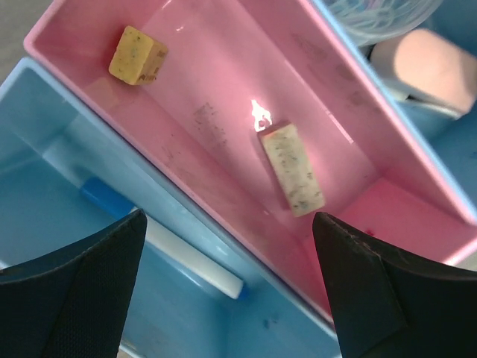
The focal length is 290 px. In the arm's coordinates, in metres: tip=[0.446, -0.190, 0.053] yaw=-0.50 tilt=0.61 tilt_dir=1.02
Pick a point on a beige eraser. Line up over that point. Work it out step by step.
Beige eraser: at (284, 145)
Where the gripper would land: (230, 195)
Offset right in the picture ~ 0.030 m
Offset up in the picture ~ 0.033 m
Picture right, in the arm's axes = (cos(yaw), sin(yaw)) = (cos(-0.50), sin(-0.50)) = (0.878, -0.479)
Picture up, in the arm's axes = (-sin(yaw), cos(yaw)) = (0.479, 0.878)
Move = offset right * picture right + offset up * picture up = 0.030 * (0.878, -0.479) + 0.033 * (0.479, 0.878) = (0.042, 0.015) m
Target = tip + move = (0.446, -0.190) + (0.042, 0.015) = (0.488, -0.175) m
Distance to move = sqrt(0.042**2 + 0.015**2) = 0.045 m
Lined up before the move (within 0.02 m)? 0.045 >= 0.02, so no
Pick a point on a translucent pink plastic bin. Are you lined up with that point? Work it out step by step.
Translucent pink plastic bin: at (239, 52)
Where the gripper would land: (230, 195)
Offset right in the picture ~ 0.005 m
Offset up in the picture ~ 0.083 m
Picture right, in the arm's axes = (cos(yaw), sin(yaw)) = (cos(-0.50), sin(-0.50)) = (0.878, -0.479)
Picture up, in the arm's axes = (-sin(yaw), cos(yaw)) = (0.479, 0.878)
Move = offset right * picture right + offset up * picture up = 0.005 * (0.878, -0.479) + 0.083 * (0.479, 0.878) = (0.044, 0.070) m
Target = tip + move = (0.446, -0.190) + (0.044, 0.070) = (0.490, -0.120) m
Distance to move = sqrt(0.044**2 + 0.070**2) = 0.083 m
Lined up (within 0.02 m)? 0.083 >= 0.02, so no
